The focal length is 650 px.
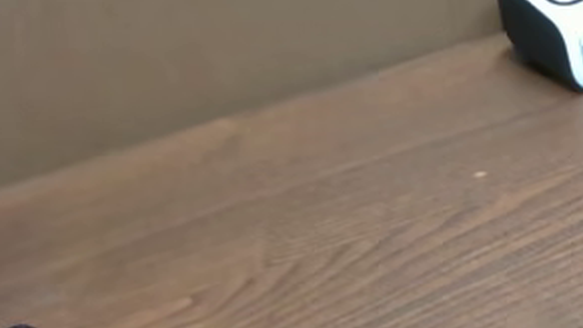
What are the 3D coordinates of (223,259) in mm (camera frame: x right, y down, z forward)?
(-43, 62, 441)

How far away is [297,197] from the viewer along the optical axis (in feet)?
1.566

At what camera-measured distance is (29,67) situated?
640 mm

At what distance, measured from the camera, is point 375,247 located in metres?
0.400

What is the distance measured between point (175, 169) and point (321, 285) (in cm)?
23.3

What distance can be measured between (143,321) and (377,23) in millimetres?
355

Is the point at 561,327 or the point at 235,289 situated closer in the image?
the point at 561,327

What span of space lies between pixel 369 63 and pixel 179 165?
8.19 inches

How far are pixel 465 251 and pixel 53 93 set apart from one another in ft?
1.465

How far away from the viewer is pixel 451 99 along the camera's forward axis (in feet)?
1.733

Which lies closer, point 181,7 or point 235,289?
point 235,289

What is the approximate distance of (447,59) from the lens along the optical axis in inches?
23.65

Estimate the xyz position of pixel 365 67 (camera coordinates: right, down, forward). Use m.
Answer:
(0.075, -0.097, 0.641)

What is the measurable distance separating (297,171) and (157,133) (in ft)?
0.712

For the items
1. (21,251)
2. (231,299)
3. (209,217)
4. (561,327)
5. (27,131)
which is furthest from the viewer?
(27,131)

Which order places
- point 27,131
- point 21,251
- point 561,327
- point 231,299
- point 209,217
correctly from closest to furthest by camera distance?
point 561,327, point 231,299, point 209,217, point 21,251, point 27,131

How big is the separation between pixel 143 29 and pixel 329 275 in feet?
1.111

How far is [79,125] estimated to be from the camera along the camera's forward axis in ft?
2.191

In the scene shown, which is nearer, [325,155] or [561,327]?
[561,327]

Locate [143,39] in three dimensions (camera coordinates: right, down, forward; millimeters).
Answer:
(-136, -118, 628)

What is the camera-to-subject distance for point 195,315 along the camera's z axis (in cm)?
40.2

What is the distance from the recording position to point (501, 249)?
361 millimetres

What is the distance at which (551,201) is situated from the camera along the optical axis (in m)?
0.379
